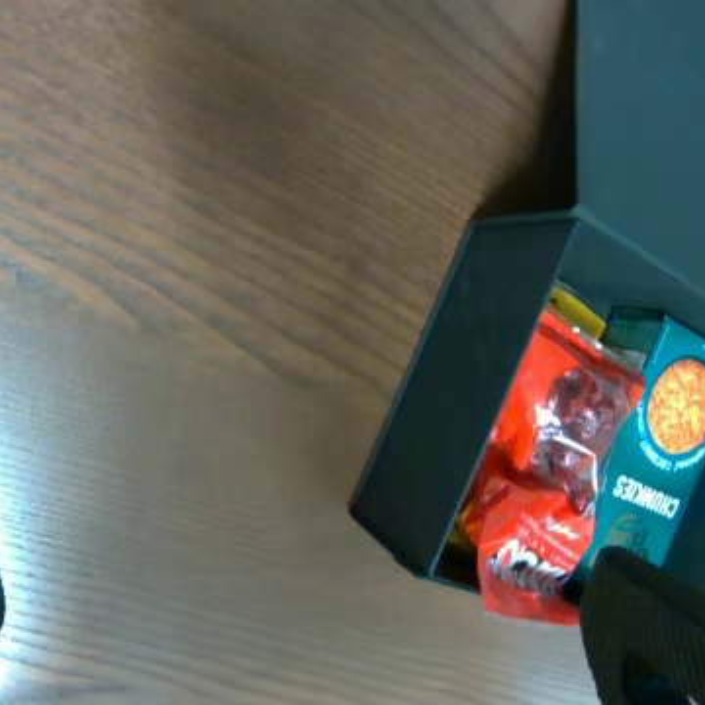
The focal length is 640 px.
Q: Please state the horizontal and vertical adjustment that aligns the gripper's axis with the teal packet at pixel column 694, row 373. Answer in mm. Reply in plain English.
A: To center the teal packet at pixel column 694, row 373 on the tool axis, the gripper moves 239 mm right and 101 mm down.
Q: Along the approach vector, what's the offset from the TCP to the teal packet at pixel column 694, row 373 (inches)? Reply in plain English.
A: Only counting the approach direction, the teal packet at pixel column 694, row 373 is forward of the fingertip plane by 10.2 in.
